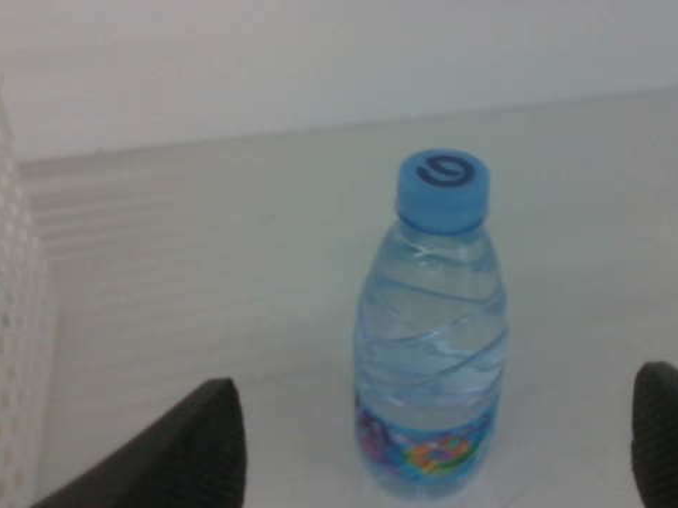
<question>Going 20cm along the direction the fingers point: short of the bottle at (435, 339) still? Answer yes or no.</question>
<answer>No.</answer>
